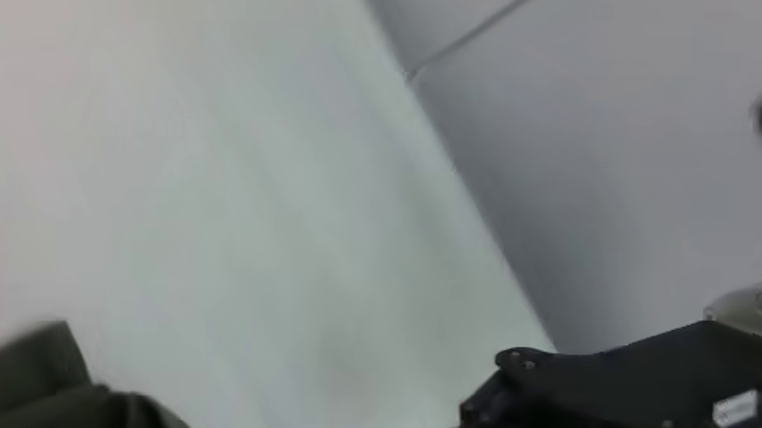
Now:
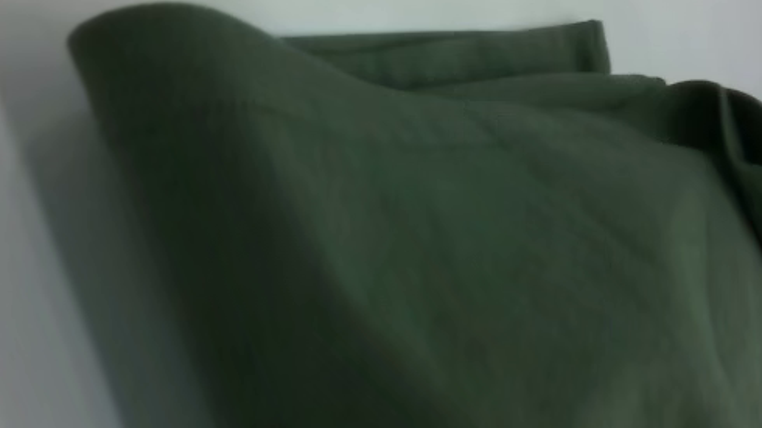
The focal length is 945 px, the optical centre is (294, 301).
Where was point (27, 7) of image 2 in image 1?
out of view
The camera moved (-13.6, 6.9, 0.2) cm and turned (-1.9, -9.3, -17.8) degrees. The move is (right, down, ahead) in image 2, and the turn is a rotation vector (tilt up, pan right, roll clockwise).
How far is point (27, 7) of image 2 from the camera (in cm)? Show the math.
Same point in image 1: out of view, so can't triangulate
Depth by eye ≈ 17.1 cm
